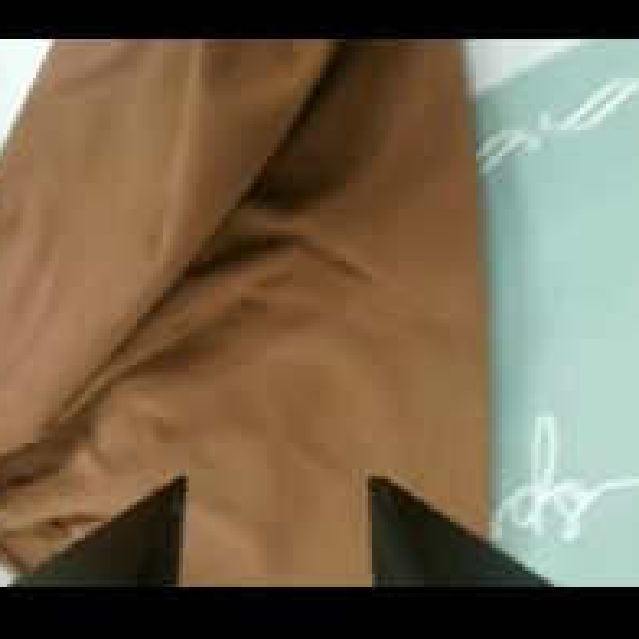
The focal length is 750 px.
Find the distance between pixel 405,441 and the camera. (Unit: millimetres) Around 299 millimetres.
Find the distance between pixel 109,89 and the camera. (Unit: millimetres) Around 341 millimetres.
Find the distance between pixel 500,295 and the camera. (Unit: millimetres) Around 259 millimetres.
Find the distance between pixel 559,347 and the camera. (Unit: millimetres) Around 251 millimetres.
